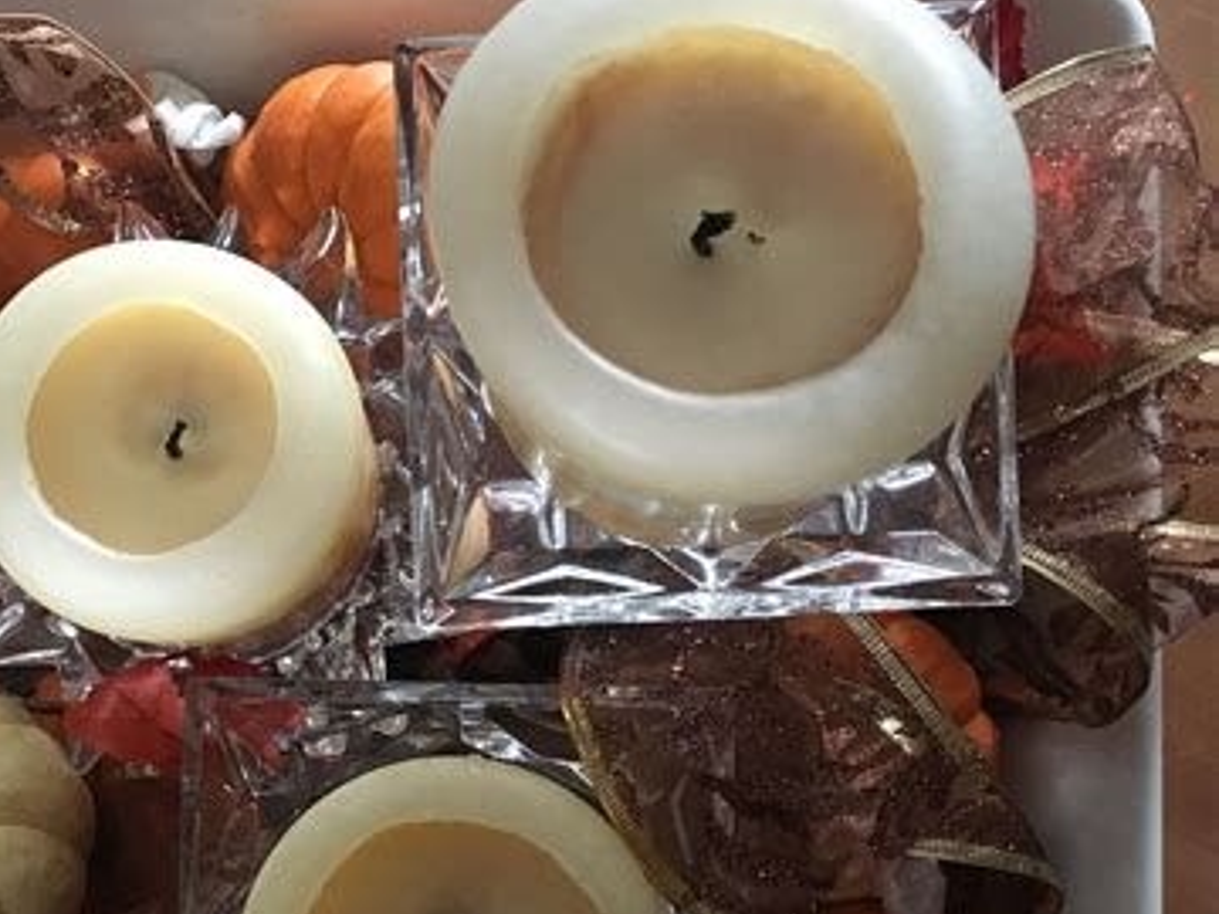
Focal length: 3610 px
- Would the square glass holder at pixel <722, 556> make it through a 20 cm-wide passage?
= yep
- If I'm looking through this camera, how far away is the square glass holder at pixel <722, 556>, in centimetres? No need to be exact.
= 62
